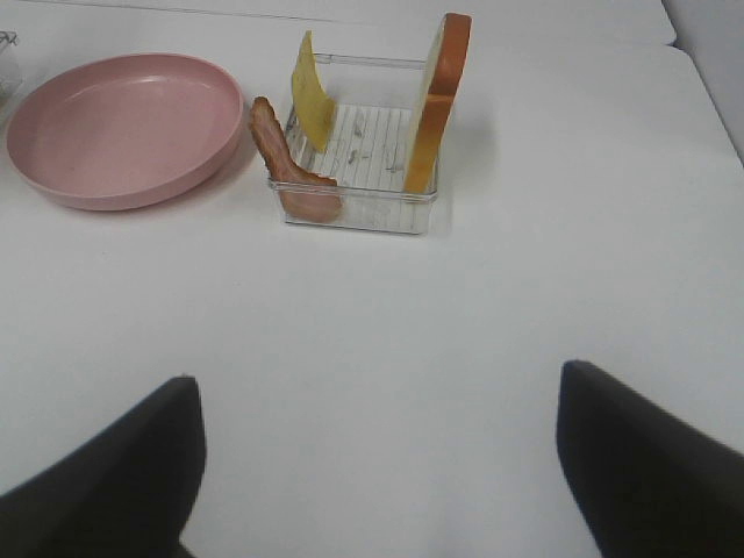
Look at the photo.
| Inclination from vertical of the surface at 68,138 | 86 deg |
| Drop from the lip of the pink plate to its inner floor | 2.5 centimetres |
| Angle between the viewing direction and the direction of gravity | 38 deg |
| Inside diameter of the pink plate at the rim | 19.6 centimetres |
